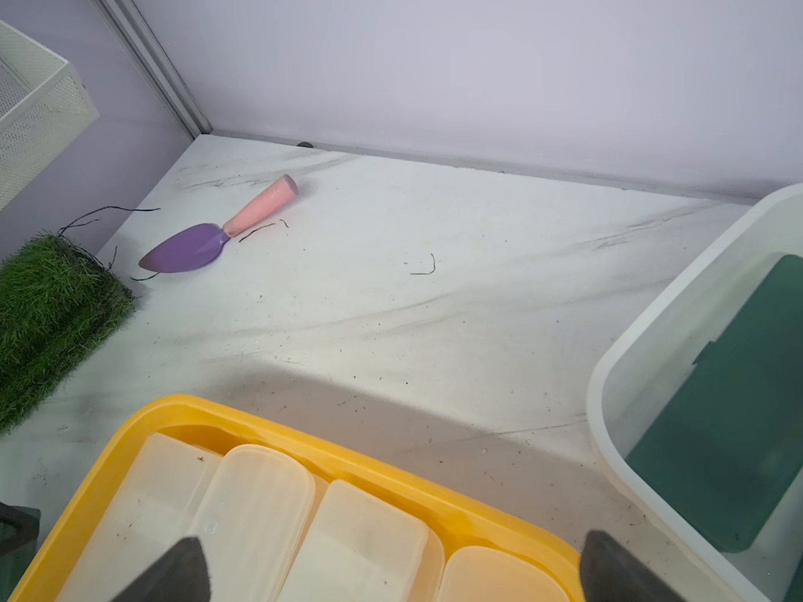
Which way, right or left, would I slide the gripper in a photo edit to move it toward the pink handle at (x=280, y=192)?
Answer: left
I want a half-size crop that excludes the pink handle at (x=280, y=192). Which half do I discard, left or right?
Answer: left
